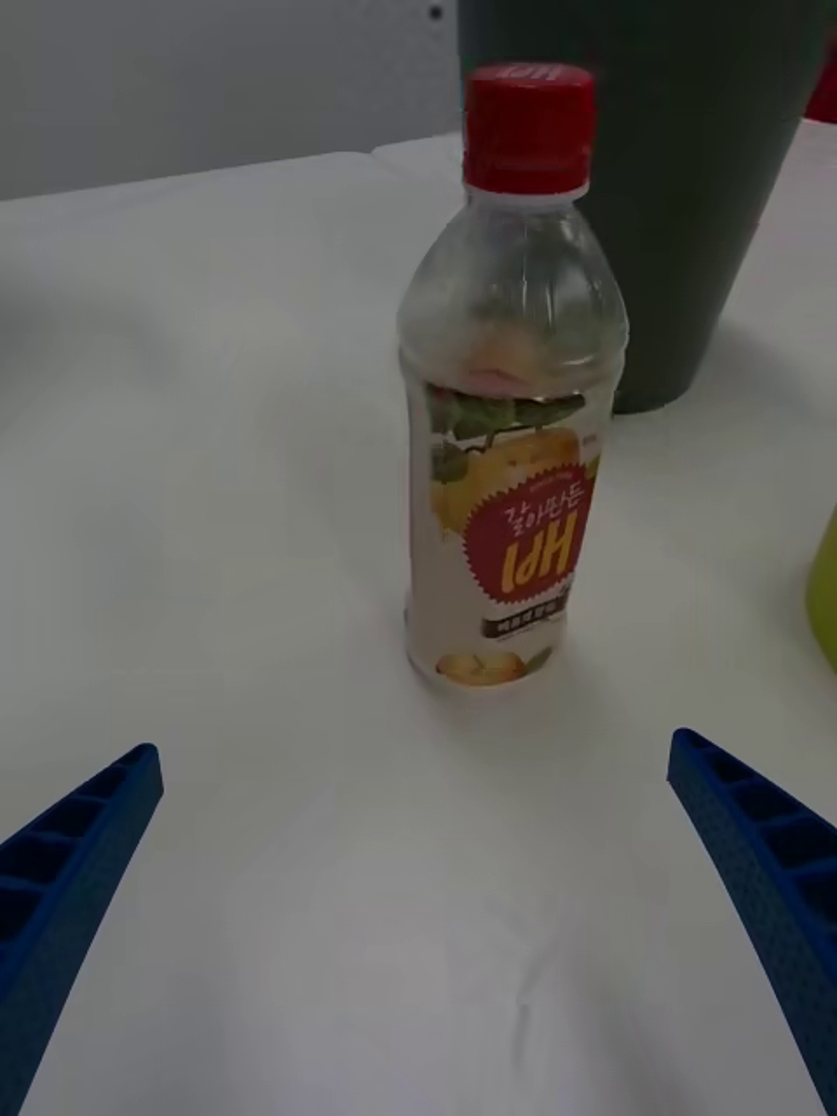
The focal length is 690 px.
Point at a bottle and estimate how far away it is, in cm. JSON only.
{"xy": [513, 351], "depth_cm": 17.6}
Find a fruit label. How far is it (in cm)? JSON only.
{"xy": [497, 517], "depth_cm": 21.0}
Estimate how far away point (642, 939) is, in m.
0.21
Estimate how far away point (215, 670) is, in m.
0.28
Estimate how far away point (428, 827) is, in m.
0.24
